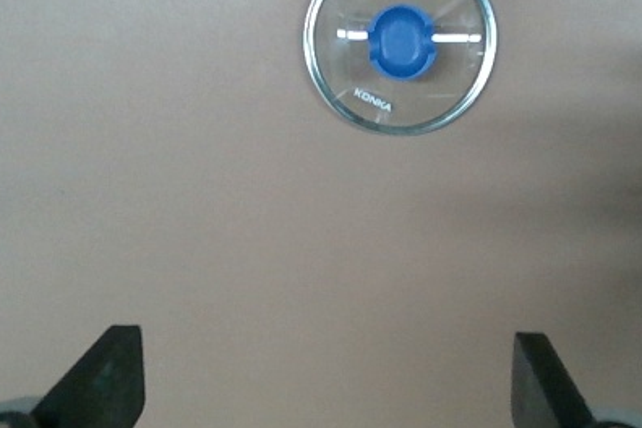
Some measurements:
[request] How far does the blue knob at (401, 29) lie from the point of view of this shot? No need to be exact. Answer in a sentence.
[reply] The distance between the lens and the blue knob at (401, 29) is 52 cm.
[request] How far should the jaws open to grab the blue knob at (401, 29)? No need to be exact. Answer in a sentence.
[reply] The real-world width of the blue knob at (401, 29) is close to 5 cm.
